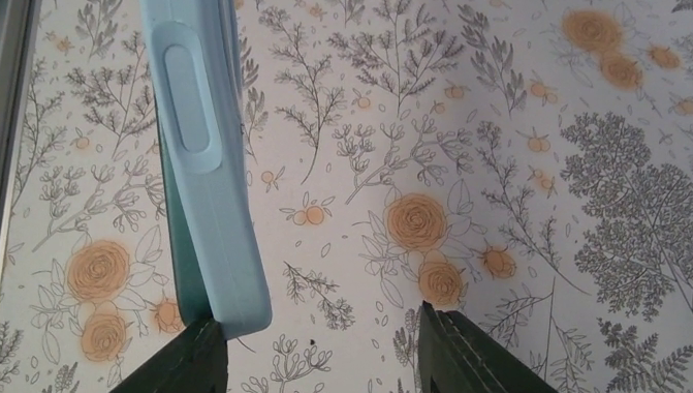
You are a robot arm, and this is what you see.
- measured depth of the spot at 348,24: 35.2 cm.
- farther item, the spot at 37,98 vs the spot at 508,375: The spot at 37,98.
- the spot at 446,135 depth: 31.5 cm.
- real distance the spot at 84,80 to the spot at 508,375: 35.9 cm.
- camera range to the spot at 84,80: 32.3 cm.
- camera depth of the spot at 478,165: 30.8 cm.
